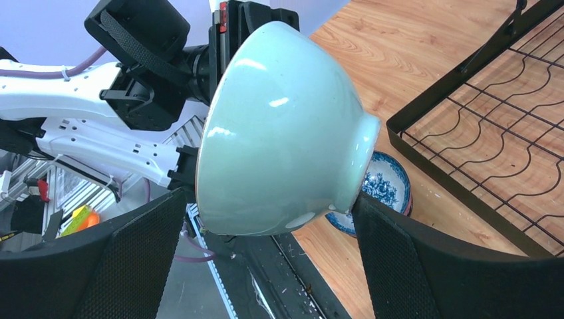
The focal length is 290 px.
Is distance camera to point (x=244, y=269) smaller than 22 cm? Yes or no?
no

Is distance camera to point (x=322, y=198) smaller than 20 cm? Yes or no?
yes

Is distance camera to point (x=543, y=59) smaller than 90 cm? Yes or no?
yes

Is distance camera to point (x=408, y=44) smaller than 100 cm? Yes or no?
yes

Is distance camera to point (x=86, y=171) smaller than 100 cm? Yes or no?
yes

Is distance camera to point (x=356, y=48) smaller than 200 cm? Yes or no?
yes

